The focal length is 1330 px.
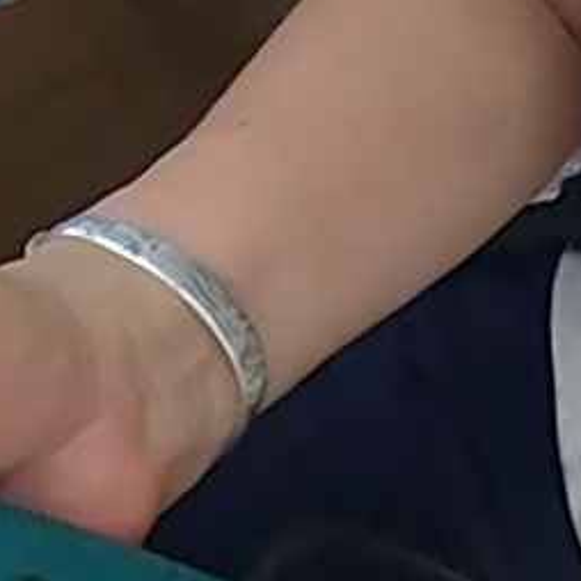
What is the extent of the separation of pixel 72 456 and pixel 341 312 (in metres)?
0.090

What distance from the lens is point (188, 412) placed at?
0.261 meters

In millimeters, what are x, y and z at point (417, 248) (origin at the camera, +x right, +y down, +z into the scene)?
(30, -10, 322)

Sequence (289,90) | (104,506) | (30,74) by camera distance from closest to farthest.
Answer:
(104,506)
(289,90)
(30,74)

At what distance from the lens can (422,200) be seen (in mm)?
314

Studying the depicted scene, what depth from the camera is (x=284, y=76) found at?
0.320 m

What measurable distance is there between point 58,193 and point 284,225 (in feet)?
2.622

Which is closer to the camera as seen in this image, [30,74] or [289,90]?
[289,90]

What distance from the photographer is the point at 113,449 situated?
0.787 ft

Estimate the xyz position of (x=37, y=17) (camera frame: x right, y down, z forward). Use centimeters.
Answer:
(-19.1, -20.6, 97.9)

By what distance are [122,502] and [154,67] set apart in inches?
33.77

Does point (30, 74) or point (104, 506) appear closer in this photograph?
point (104, 506)

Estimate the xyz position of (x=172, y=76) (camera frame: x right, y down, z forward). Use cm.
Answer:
(-9.7, -17.6, 108.2)

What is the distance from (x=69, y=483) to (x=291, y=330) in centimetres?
7.3

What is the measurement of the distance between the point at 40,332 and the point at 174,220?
59 millimetres

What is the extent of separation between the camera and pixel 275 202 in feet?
0.943

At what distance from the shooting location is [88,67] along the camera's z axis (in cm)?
102.7

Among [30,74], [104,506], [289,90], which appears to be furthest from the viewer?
[30,74]

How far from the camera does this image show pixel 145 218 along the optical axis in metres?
0.278

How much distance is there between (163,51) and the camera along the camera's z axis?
1.067 meters

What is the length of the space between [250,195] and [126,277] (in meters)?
0.042

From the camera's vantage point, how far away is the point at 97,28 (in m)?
1.019
